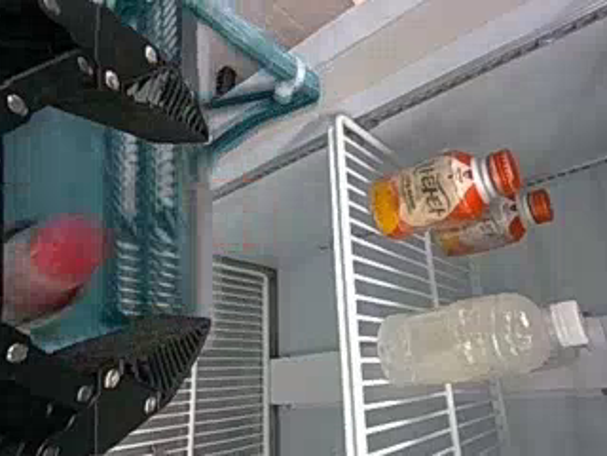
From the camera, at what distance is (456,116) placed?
413mm

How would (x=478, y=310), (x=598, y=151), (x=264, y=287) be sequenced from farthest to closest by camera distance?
1. (x=264, y=287)
2. (x=598, y=151)
3. (x=478, y=310)

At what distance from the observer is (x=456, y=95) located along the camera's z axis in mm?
380

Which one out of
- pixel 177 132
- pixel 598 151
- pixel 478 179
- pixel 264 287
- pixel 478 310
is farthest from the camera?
pixel 264 287

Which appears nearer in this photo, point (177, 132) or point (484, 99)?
point (177, 132)

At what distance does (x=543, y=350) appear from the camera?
10.77 inches

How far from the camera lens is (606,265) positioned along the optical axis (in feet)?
1.59

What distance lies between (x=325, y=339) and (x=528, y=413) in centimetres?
38.5

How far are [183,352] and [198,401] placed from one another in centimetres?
63.2

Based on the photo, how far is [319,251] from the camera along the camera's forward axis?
821 millimetres

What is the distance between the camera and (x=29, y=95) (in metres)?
0.12

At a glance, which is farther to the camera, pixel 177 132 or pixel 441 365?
pixel 441 365

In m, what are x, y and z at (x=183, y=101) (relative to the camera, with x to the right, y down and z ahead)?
(-0.050, -0.053, 0.177)

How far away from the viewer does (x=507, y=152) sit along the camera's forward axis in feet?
1.07

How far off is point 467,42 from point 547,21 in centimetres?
6.0

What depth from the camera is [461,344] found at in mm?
296

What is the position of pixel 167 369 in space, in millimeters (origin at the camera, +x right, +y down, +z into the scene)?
(-47, 49, 149)

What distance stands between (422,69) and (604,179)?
1.112 feet

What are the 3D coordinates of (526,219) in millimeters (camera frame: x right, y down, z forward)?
(248, -10, 433)

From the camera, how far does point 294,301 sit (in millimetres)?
872

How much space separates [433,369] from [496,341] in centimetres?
5.6

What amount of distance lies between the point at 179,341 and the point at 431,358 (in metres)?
0.22

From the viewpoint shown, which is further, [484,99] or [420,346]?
[484,99]
